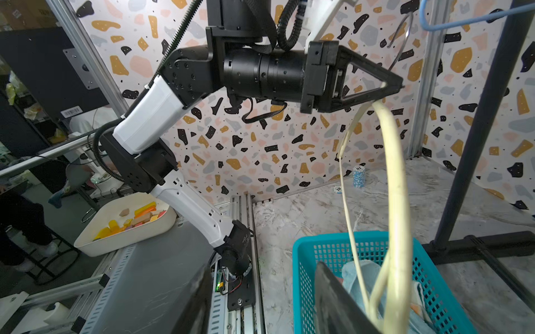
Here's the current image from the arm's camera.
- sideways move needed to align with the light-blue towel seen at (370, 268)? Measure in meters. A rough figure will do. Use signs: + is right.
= 0.20
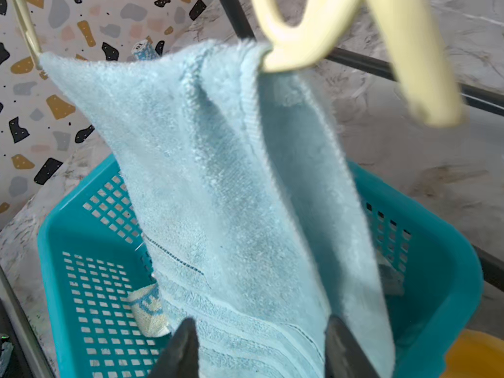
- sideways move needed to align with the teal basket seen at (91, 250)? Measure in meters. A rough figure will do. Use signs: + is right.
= -0.20
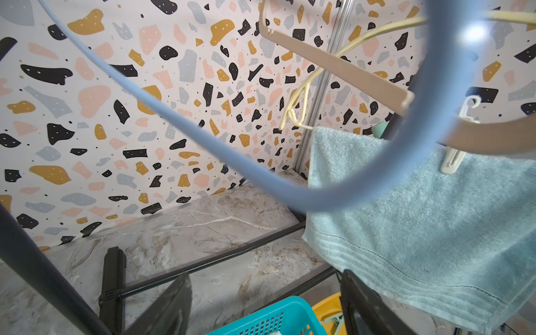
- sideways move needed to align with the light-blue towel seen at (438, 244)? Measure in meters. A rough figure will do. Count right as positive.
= 0.26
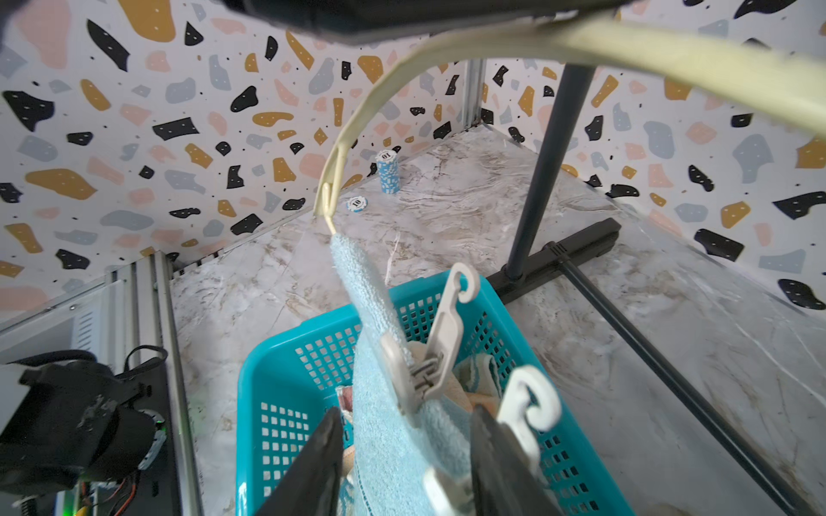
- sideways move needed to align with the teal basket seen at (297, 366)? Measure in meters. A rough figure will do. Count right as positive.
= -0.12
